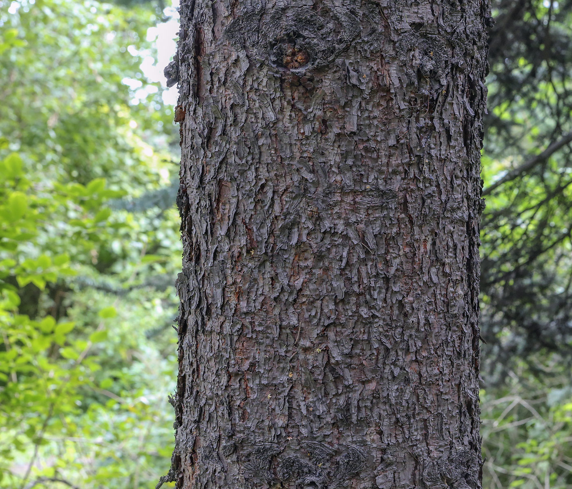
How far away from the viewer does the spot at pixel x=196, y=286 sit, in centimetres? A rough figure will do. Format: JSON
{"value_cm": 87}
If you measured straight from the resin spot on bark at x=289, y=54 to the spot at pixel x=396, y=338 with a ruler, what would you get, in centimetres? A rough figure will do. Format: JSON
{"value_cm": 34}
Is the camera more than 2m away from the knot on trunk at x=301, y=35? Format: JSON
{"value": false}
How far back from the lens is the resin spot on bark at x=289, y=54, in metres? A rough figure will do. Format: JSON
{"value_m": 0.80}
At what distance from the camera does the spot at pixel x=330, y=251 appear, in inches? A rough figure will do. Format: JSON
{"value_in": 31}
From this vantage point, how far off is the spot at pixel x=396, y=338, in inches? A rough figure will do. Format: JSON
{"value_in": 31}
